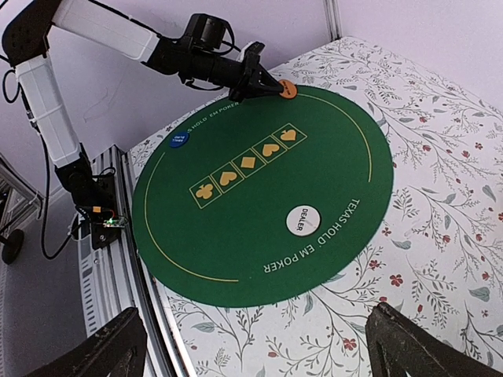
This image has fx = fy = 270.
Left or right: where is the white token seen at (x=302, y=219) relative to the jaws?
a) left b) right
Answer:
b
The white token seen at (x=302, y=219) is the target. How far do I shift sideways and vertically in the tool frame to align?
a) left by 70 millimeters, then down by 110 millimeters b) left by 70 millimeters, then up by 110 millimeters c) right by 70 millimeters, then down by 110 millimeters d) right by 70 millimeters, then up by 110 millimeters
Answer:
c
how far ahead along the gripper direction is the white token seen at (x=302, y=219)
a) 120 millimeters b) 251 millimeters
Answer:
b
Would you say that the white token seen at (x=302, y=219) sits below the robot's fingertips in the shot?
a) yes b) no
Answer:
b
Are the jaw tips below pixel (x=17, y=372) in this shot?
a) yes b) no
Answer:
b
